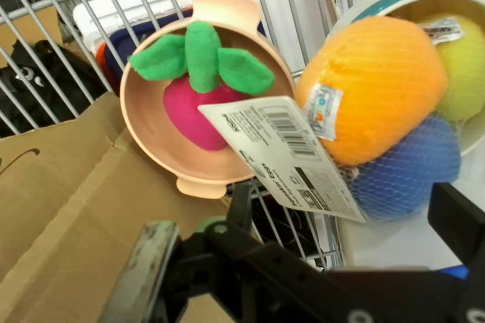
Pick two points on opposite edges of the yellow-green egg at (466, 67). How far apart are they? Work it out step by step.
Real span ~ 6.7 cm
Opposite edges: (466, 18), (467, 119)
Span in the image = sqrt((467 - 466)**2 + (119 - 18)**2) = 101 px
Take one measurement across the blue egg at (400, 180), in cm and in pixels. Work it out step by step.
Real span ~ 7.5 cm
Opposite edges: (361, 209), (457, 139)
Span in the image = sqrt((457 - 361)**2 + (209 - 139)**2) = 119 px
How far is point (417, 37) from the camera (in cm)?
16.3
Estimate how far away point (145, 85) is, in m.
0.227
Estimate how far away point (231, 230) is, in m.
0.112
